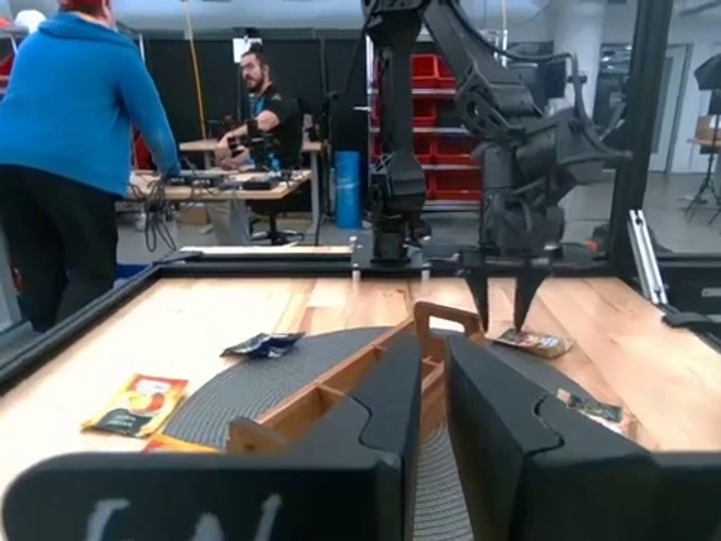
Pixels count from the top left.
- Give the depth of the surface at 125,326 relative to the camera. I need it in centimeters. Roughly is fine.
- Maybe 61 centimeters.
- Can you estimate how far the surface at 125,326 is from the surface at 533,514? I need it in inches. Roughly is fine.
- ~25 inches
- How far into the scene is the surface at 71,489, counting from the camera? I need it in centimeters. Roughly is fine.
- That's 4 centimeters.
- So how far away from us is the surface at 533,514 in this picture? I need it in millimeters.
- That's 58 millimeters.
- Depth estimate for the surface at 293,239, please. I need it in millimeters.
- Roughly 3644 millimeters.
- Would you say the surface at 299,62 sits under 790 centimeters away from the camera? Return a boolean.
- true
